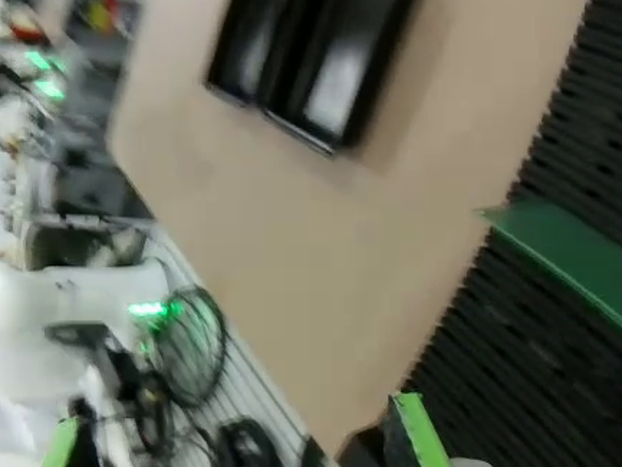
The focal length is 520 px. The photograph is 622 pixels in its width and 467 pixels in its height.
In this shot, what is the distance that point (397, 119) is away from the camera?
42.4cm

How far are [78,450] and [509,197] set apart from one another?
0.283 metres

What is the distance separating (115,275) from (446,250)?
2.647 ft

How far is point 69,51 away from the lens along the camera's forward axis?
2257 mm

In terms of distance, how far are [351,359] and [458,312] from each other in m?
0.132

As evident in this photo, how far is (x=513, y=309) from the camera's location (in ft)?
0.996

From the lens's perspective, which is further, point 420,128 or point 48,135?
point 48,135

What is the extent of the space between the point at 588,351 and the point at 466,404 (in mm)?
93

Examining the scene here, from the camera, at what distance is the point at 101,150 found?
104.65 inches

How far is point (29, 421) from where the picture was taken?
101.7 cm

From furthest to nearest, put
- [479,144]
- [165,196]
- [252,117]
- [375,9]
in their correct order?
1. [165,196]
2. [252,117]
3. [375,9]
4. [479,144]

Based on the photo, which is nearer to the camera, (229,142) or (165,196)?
(229,142)

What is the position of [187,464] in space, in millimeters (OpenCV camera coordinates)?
(-238, 452, 929)

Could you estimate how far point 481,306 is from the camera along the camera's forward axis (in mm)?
324

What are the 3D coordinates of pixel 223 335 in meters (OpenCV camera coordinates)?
(-0.151, 0.176, 0.880)

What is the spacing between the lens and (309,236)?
0.498 meters

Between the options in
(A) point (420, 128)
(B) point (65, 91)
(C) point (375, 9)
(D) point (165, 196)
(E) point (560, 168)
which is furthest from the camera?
(B) point (65, 91)

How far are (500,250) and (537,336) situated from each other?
0.059 metres

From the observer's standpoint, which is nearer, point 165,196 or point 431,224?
point 431,224

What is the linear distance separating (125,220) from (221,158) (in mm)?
2629

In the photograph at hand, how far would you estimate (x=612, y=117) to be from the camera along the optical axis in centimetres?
26.5

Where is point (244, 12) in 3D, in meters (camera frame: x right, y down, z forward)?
(-0.079, -0.283, 0.619)

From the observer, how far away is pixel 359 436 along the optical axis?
363 mm
